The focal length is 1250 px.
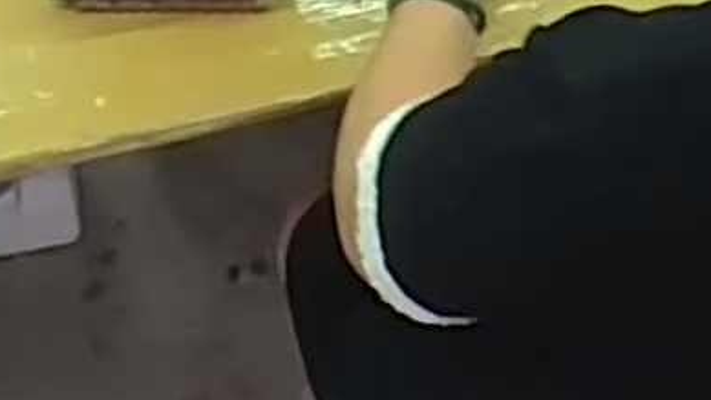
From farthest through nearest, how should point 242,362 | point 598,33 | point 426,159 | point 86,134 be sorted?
point 242,362
point 86,134
point 426,159
point 598,33

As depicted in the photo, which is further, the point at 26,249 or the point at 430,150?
the point at 26,249

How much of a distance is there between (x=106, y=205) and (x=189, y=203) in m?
0.133

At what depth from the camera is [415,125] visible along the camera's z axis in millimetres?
713

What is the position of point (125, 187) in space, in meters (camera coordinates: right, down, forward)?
(-0.346, -0.019, 1.875)

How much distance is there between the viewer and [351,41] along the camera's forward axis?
0.948 m

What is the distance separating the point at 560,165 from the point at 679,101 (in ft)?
0.246

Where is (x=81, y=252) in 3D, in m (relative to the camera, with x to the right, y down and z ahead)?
(-0.397, 0.076, 1.812)

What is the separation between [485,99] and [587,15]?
0.075 meters

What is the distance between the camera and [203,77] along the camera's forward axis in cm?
92.3

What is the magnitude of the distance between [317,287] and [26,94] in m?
0.342

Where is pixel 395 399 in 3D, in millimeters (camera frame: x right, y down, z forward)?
(29, 142, 905)

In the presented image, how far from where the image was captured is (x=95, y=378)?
1.681m

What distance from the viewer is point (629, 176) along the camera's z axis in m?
0.661

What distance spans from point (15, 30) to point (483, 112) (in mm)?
430

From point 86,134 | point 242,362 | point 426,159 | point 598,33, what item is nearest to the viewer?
point 598,33

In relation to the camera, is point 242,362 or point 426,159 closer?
point 426,159

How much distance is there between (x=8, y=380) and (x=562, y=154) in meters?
1.178

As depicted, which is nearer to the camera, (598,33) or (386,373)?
(598,33)

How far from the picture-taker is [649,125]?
648 mm

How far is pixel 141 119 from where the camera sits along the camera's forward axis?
2.943ft

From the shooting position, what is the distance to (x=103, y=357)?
1696mm

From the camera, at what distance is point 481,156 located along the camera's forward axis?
2.275ft
